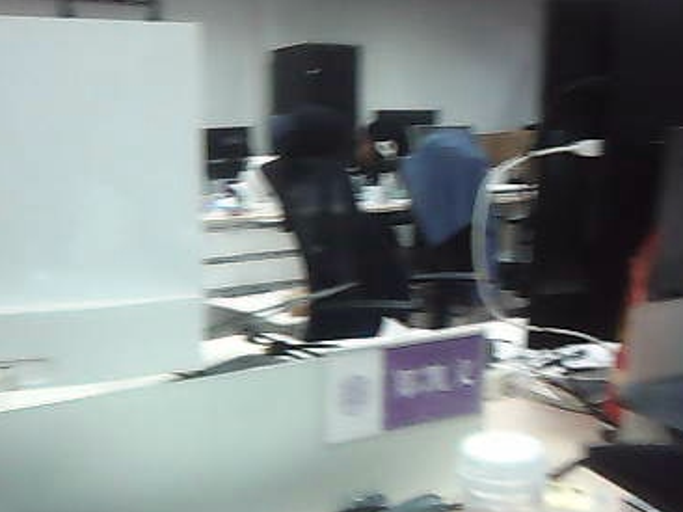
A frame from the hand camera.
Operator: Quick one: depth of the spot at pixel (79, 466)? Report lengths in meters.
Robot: Roughly 0.62 meters.
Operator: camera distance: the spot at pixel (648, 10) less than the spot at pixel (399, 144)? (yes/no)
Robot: Yes.
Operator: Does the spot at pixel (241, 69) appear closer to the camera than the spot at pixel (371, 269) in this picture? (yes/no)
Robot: No.
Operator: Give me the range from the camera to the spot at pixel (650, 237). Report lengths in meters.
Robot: Roughly 1.07 meters.
